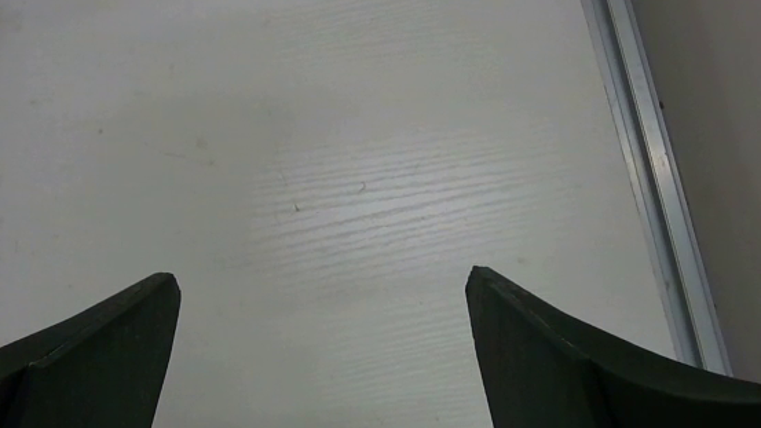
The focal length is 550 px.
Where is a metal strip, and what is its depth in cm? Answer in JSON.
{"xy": [658, 190], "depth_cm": 30.4}
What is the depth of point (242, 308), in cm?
28.9
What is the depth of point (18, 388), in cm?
7.7
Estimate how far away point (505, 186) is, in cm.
29.1
